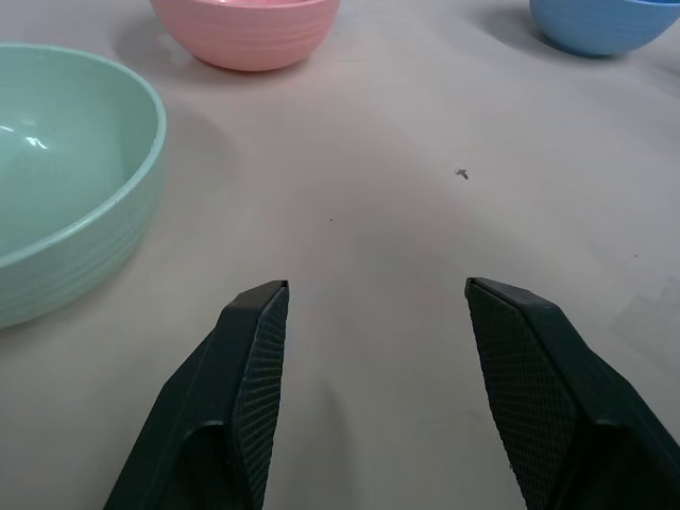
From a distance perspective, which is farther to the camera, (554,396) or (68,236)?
(68,236)

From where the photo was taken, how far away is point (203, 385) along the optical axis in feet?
0.208

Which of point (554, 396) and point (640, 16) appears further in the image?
point (640, 16)

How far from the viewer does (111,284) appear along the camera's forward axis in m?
0.167

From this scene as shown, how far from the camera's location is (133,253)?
0.586 feet

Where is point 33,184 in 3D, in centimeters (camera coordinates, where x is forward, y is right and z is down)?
(19.6, -14.5, -3.4)

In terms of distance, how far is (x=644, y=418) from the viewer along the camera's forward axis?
5.9 centimetres

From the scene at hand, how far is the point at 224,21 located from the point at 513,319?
24.1 centimetres

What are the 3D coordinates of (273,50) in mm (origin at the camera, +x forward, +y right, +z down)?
(262, -42, -130)

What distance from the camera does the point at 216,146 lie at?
232mm

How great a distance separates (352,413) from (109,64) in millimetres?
177

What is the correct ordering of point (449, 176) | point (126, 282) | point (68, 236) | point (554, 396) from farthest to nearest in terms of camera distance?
point (449, 176) → point (126, 282) → point (68, 236) → point (554, 396)

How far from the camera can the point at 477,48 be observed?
36.2 centimetres

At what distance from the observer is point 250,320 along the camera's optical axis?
0.075m

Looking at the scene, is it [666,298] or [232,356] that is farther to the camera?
[666,298]

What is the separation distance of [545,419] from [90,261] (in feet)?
0.433

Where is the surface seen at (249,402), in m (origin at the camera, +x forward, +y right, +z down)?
(0.066, -0.014, 0.023)

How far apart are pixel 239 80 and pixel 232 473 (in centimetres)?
27.0

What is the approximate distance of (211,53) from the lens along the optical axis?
0.265 m

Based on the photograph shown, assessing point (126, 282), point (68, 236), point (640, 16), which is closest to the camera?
point (68, 236)

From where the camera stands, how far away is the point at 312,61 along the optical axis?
1.019ft

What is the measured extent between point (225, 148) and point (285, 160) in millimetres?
34

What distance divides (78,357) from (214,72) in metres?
0.211
